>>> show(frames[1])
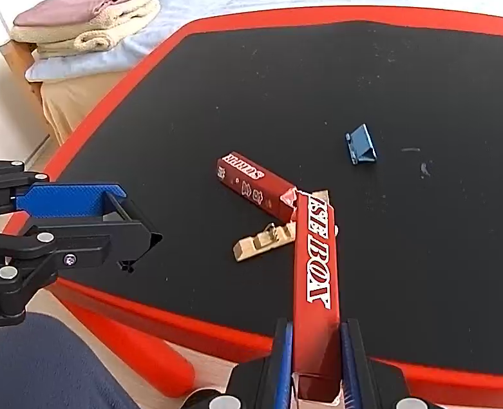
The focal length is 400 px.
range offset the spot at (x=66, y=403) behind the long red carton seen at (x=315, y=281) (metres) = 0.12
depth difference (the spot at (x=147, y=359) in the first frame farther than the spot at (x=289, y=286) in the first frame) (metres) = 0.35
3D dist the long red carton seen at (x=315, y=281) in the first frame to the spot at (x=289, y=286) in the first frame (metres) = 0.13
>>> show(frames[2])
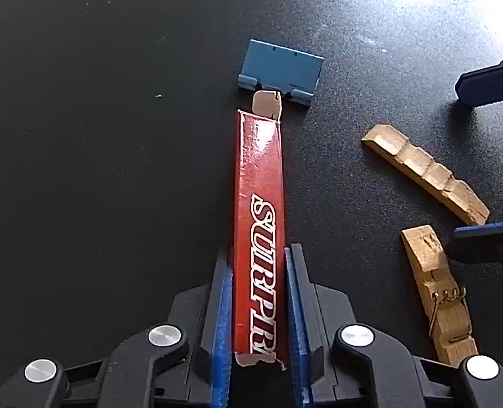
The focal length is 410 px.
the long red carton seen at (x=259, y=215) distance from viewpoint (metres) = 0.12
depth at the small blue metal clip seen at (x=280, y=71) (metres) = 0.16
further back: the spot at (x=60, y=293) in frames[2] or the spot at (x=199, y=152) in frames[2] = spot at (x=199, y=152) in frames[2]
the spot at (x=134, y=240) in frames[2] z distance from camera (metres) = 0.13
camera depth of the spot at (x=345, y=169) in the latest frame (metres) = 0.15
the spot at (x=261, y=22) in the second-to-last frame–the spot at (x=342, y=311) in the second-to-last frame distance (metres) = 0.49
